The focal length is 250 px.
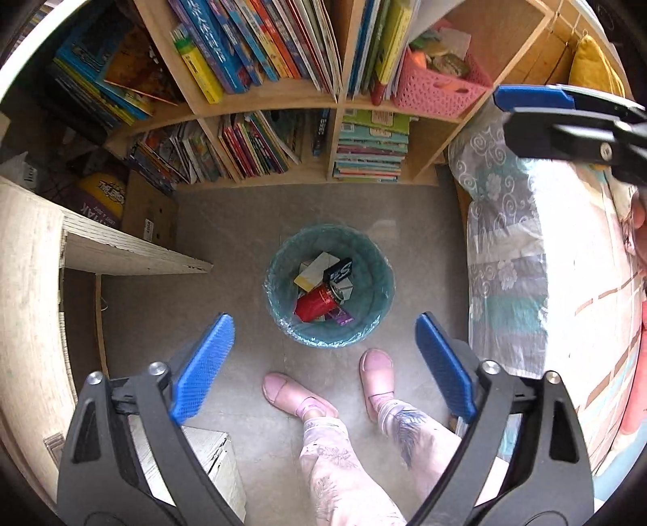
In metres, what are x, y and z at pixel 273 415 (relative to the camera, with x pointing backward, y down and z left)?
(-0.661, 0.519, 0.164)

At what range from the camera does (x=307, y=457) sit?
0.36 m

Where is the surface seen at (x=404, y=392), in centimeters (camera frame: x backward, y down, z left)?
(-69.9, 45.9, -26.5)

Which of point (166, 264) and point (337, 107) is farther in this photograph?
point (166, 264)

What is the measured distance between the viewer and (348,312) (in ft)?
1.98

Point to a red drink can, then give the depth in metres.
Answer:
[316, 304], 0.561 metres

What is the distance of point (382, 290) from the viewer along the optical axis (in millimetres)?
505

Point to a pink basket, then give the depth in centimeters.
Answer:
(437, 89), 35.5 centimeters

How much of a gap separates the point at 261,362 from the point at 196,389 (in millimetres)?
695

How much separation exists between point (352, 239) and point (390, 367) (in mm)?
429

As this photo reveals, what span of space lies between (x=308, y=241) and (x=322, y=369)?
410mm

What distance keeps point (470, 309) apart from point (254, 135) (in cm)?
76.3

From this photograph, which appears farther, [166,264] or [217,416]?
[217,416]

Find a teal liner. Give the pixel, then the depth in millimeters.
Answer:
(374, 324), 464 millimeters

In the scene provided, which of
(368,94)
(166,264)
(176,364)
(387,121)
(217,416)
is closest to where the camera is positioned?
(176,364)

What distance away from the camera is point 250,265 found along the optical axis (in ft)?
2.42

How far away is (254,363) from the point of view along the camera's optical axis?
0.69m

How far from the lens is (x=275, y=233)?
29.87 inches

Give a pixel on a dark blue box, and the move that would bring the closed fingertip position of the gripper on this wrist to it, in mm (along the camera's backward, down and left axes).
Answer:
(339,270), offset (-491, 9, -37)

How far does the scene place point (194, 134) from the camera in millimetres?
501

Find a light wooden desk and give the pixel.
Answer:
(32,263)

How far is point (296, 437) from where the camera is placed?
2.134ft
